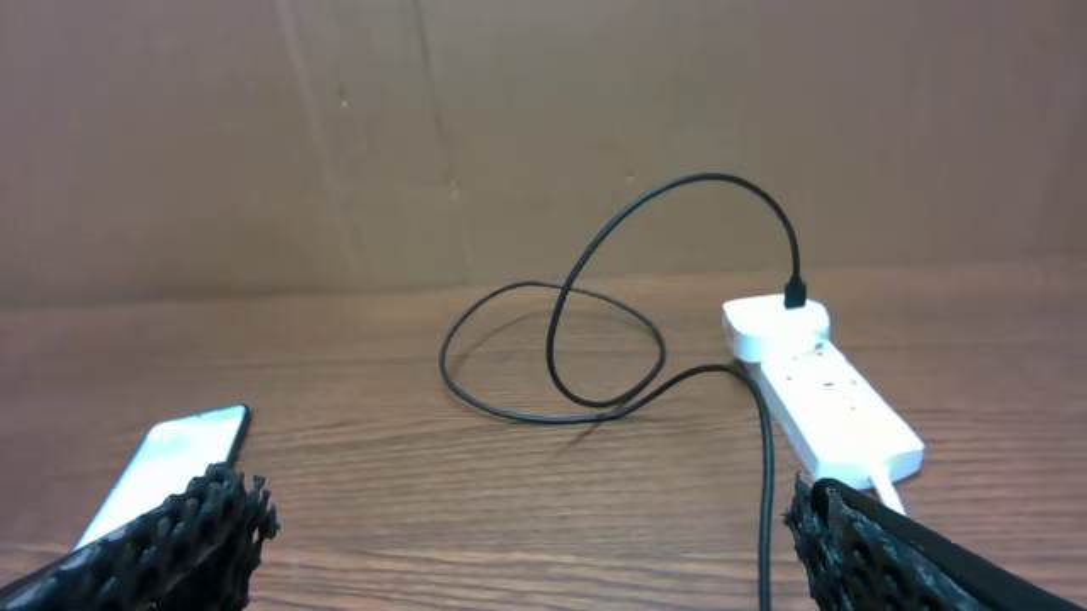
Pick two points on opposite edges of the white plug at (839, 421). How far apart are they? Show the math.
Actual size ≈ 17.3 cm
Edges: (750, 298), (902, 508)
Apparent size = √((902 − 750)² + (508 − 298)²) = 259 px
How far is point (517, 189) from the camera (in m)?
0.600
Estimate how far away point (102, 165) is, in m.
0.650
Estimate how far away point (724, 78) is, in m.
0.530
